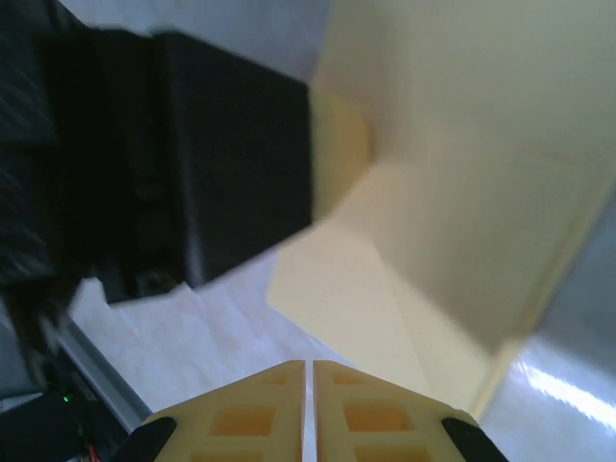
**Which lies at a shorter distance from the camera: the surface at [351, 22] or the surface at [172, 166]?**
the surface at [172, 166]

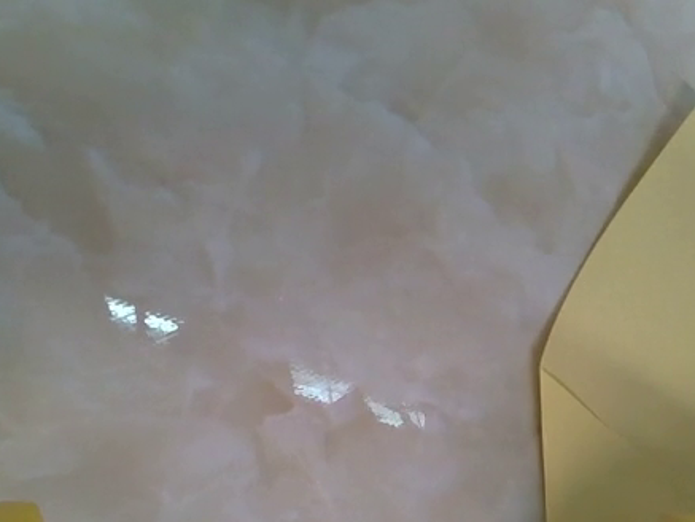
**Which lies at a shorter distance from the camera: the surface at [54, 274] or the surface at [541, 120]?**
the surface at [54, 274]

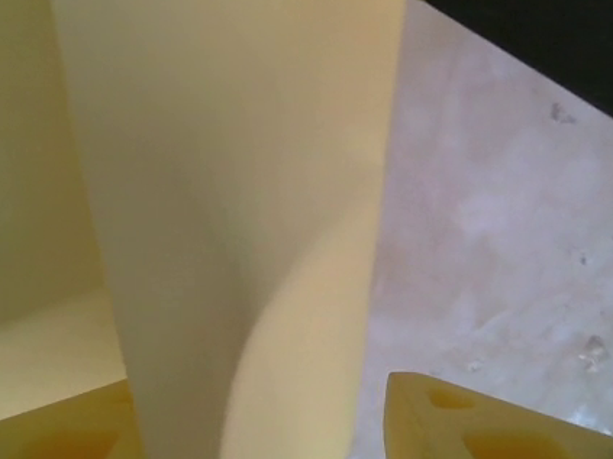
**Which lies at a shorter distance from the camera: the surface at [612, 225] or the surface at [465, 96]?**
the surface at [465, 96]

